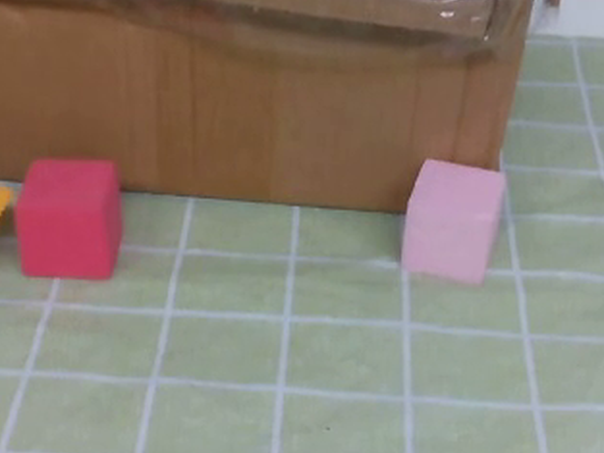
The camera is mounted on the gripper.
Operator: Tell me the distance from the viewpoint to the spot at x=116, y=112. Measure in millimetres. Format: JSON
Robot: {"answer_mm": 517}
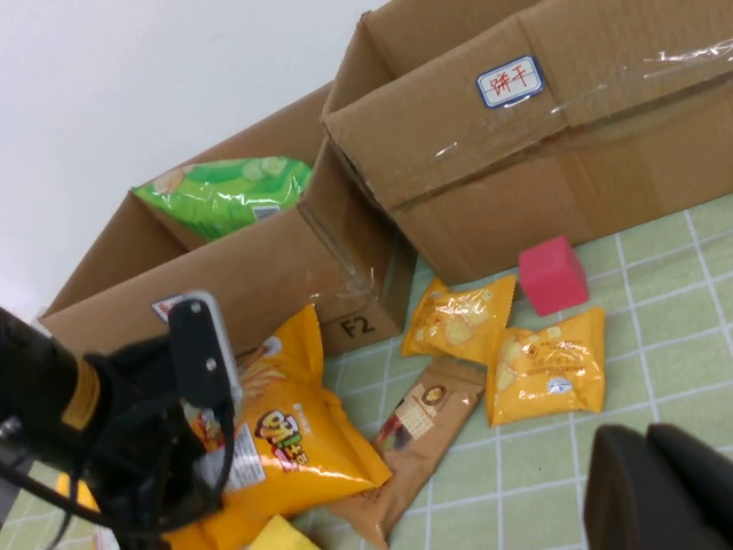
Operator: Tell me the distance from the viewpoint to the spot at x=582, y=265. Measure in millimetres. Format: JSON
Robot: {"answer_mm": 523}
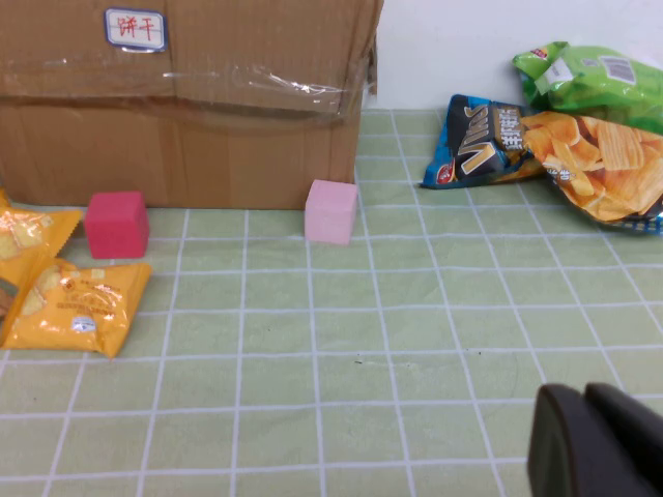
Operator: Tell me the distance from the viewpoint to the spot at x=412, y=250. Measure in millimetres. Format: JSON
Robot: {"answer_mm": 518}
